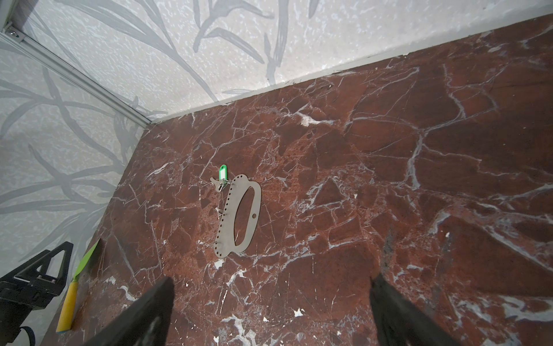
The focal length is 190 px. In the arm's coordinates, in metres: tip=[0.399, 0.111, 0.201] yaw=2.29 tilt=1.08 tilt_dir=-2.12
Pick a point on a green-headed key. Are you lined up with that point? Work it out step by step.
Green-headed key: pixel (222, 173)
Going straight down, the gripper lands at: (343, 291)
Error right in the picture ~ -0.216 m
Error up in the picture ~ 0.215 m
Picture right, in the arm's axes = (cos(yaw), sin(yaw)) = (cos(2.29), sin(2.29)) = (-0.659, 0.752)
Picture up, in the arm's axes = (-sin(yaw), cos(yaw)) = (-0.752, -0.659)
Move = error right * picture right + error up * picture up = -0.216 * (-0.659, 0.752) + 0.215 * (-0.752, -0.659) = (-0.019, -0.304) m
New position = tip + move = (0.399, 0.111) + (-0.019, -0.304) = (0.380, -0.193) m
Length of the move = sqrt((-0.019)**2 + (-0.304)**2) = 0.305 m
Lined up (within 0.02 m)? 0.305 >= 0.02, so no
